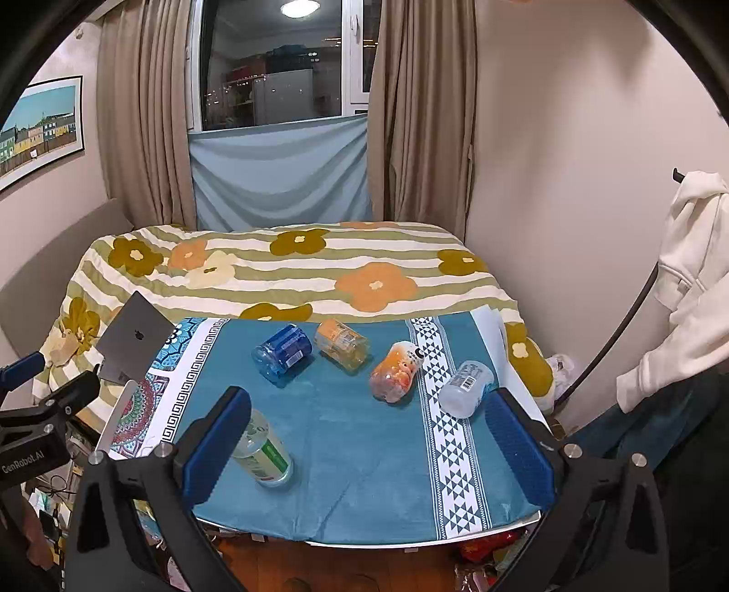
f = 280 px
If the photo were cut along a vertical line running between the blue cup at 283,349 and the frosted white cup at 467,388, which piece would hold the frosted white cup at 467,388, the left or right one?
right
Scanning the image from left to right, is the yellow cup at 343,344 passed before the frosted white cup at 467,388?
yes
